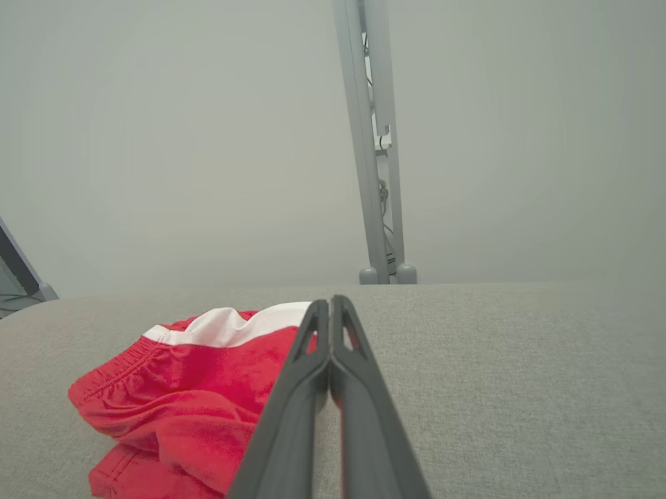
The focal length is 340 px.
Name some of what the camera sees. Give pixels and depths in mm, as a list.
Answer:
- shorts (252, 356): 238 mm

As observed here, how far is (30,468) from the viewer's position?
23.0 cm

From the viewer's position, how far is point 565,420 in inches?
8.08

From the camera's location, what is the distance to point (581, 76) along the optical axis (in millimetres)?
470

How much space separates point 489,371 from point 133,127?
0.724 metres

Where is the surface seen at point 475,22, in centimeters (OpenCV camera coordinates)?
(19.9, -31.8, 47.1)

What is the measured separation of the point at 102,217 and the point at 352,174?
0.598 metres

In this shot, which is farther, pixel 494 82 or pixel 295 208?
pixel 295 208

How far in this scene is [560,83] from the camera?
0.481m

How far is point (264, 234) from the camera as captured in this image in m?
0.704

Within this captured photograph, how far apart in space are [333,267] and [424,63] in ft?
1.304

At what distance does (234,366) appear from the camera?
23.8cm

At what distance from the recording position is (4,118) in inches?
27.43

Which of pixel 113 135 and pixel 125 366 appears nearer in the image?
pixel 125 366

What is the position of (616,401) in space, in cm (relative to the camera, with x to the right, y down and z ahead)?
(17.8, 9.6, 21.2)

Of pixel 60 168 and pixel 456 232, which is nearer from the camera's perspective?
pixel 456 232

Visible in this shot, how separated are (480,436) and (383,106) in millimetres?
488

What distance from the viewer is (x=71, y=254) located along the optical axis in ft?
2.797
